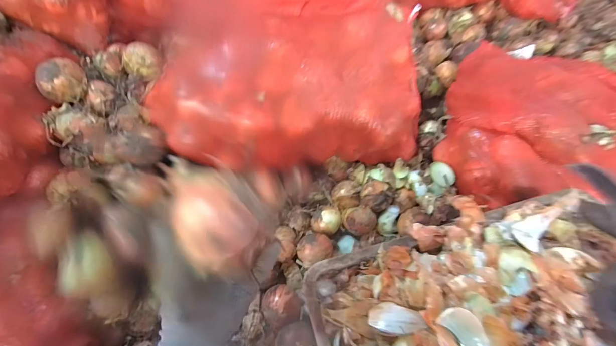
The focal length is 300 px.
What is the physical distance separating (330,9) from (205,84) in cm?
34.8

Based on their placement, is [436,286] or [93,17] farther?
[93,17]

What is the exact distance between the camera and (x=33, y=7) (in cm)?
69.2

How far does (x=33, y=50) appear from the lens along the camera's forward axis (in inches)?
26.16

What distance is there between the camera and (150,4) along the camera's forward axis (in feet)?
2.668

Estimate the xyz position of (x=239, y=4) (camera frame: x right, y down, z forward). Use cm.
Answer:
(-15.8, -38.5, 68.8)

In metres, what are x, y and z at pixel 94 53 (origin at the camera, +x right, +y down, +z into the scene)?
(-0.505, -0.283, 0.713)

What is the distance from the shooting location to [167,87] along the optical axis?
0.719 m

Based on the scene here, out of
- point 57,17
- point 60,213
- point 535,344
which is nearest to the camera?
point 535,344

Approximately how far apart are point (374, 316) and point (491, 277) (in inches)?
6.65

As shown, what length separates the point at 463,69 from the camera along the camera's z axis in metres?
0.809

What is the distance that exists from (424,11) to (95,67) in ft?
3.497

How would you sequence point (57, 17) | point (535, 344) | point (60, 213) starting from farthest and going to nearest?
point (57, 17)
point (60, 213)
point (535, 344)

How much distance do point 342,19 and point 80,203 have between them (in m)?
0.716

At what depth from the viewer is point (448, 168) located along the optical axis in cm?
72.8

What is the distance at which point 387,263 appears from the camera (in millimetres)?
469

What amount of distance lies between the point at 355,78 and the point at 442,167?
305 mm

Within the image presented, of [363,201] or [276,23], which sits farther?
[363,201]

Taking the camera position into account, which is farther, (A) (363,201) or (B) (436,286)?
(A) (363,201)

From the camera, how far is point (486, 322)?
372mm

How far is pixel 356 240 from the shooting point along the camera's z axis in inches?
30.11

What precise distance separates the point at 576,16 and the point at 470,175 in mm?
766

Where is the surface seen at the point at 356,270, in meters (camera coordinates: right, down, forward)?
(0.081, 0.162, 0.499)
